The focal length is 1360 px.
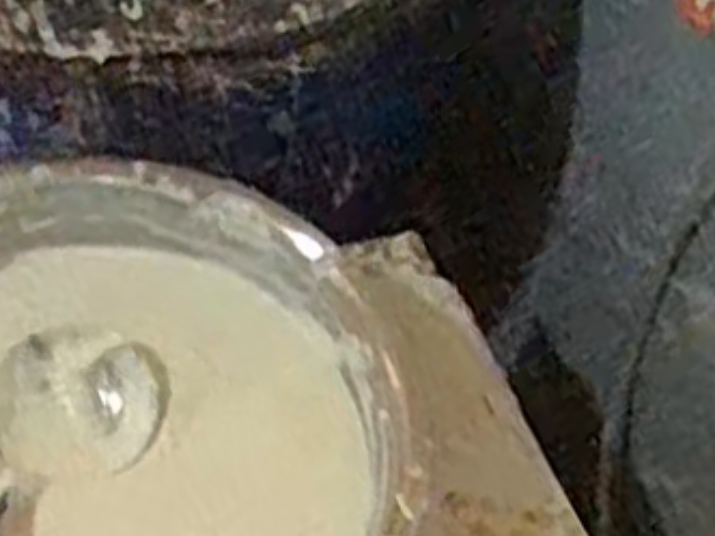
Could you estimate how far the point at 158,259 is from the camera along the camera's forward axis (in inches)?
36.27

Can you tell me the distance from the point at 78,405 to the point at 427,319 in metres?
0.269

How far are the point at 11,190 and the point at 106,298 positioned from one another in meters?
0.096

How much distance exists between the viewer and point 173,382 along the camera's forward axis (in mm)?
908

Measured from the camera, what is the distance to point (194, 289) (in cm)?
92.3

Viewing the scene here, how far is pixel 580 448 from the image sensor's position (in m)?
1.156

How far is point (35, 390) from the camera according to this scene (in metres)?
0.876

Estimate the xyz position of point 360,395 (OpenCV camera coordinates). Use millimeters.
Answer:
(2, 83, 883)

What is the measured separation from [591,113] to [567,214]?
93 millimetres

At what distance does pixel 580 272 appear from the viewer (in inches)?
45.40

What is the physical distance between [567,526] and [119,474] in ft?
1.021

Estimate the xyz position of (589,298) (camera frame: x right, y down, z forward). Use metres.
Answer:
(0.191, 0.026, 1.148)

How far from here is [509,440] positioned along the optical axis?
974 millimetres

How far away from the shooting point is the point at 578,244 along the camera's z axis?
1147 millimetres

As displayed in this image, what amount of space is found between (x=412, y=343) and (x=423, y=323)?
0.020 metres

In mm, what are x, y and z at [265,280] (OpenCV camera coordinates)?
(-62, 9, 919)

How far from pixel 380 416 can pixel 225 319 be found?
13.0 cm

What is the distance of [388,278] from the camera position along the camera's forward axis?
103.9 cm
